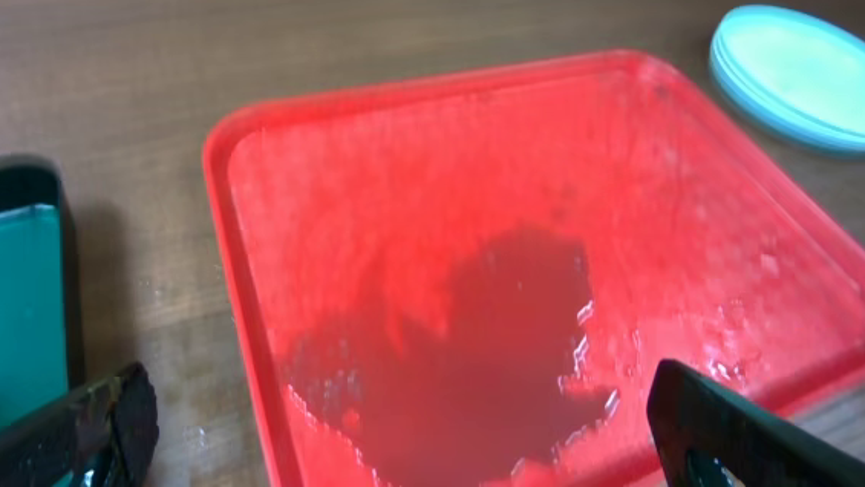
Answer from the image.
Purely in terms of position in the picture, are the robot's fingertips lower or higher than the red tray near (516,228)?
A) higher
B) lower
B)
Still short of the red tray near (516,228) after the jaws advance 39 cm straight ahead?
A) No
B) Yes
A)
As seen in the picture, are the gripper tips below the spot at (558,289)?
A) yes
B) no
A)
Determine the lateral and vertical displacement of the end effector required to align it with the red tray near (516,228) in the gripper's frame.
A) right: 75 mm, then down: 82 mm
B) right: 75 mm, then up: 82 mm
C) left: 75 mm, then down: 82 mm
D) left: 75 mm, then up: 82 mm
A)
